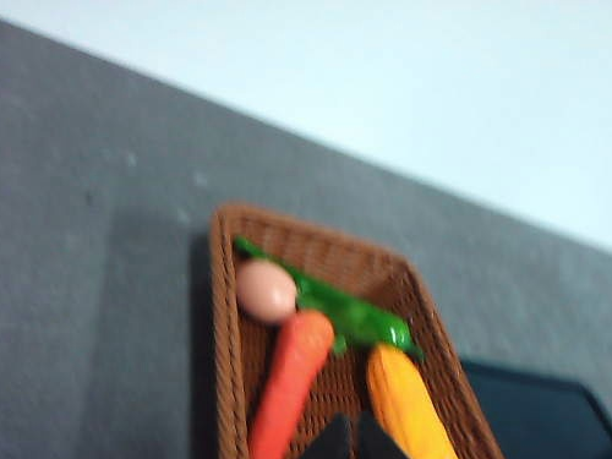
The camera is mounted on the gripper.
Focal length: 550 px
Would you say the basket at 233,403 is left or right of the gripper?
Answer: Left
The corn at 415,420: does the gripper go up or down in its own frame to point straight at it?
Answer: Down
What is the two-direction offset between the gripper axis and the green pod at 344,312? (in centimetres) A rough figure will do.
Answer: Left: 1 centimetre and down: 9 centimetres
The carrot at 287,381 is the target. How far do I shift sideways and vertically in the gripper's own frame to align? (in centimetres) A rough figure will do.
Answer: Left: 4 centimetres, down: 11 centimetres
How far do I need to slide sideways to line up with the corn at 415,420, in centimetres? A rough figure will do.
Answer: Right: 4 centimetres
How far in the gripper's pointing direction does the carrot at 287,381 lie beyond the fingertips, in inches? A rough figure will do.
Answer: 8 inches
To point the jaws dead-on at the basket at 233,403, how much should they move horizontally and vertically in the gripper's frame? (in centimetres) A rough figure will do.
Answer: Left: 7 centimetres, down: 9 centimetres
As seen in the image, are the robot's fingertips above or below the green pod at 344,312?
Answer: Below
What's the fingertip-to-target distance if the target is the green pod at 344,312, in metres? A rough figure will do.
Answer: 0.31 metres
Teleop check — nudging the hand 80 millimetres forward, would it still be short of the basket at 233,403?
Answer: Yes
